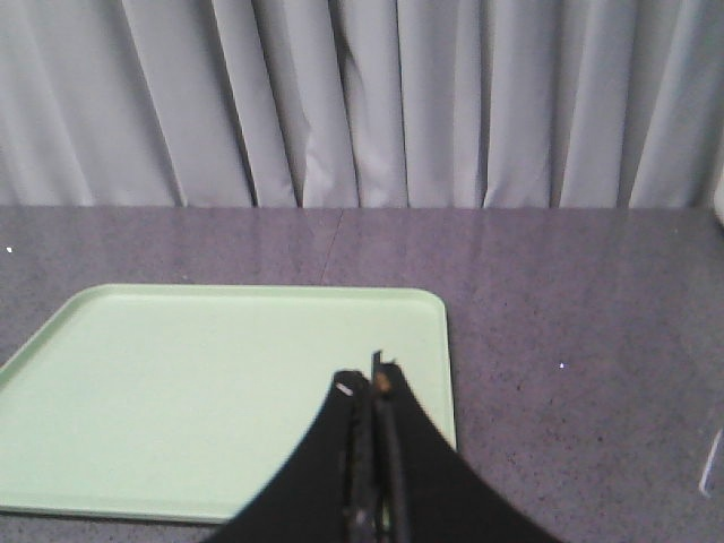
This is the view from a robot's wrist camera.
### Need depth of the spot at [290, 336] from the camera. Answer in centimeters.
51.3 centimeters.

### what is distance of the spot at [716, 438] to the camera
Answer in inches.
15.7 inches.

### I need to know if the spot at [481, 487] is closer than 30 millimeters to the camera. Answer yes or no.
No.

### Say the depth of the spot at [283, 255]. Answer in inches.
26.2 inches.

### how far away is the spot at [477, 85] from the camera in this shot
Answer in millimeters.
684 millimeters.

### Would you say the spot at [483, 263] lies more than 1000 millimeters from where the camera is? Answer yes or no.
No.

